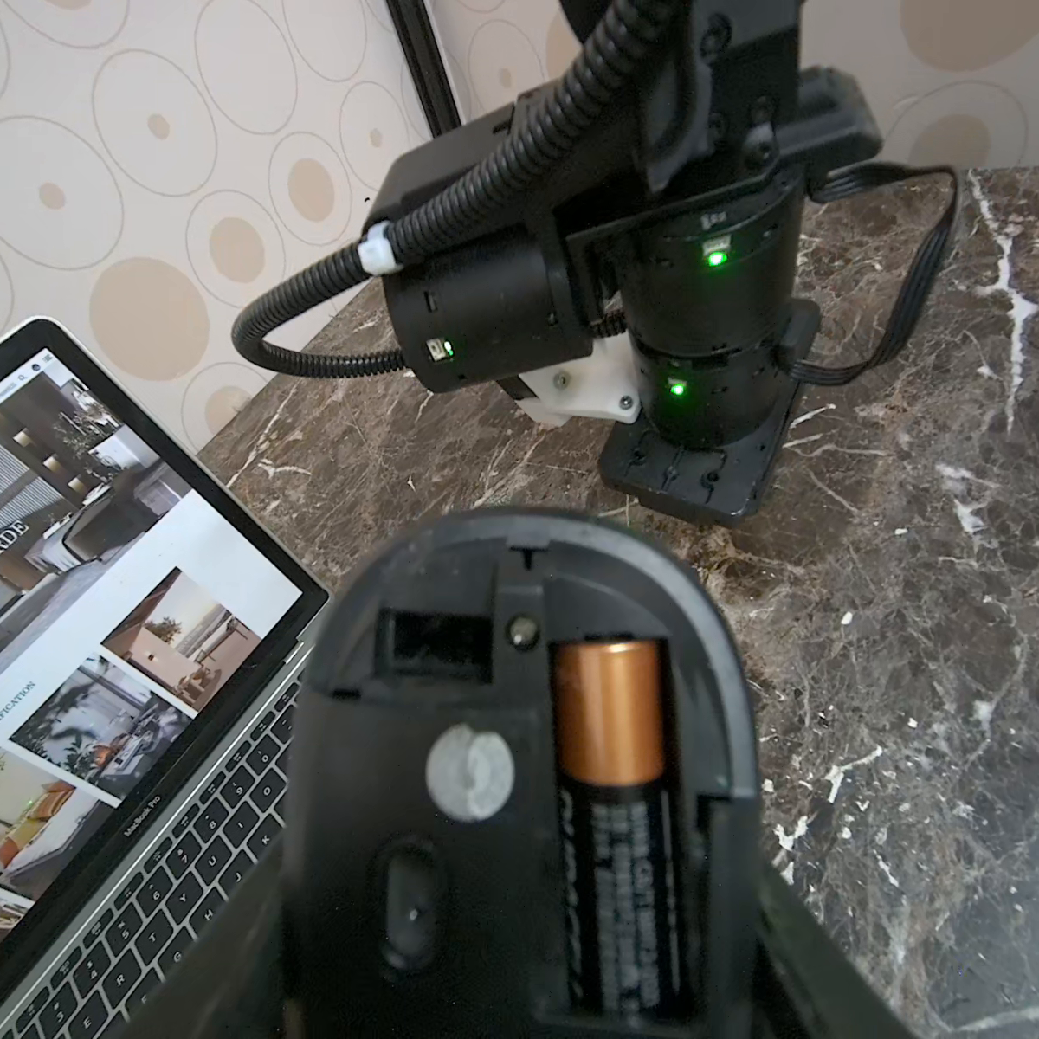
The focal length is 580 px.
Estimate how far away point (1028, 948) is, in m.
0.194
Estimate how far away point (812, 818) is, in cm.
23.4
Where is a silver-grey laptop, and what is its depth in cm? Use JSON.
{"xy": [0, 636], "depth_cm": 27.3}
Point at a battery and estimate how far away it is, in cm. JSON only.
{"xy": [606, 676], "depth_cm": 6.9}
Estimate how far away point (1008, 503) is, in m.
0.285
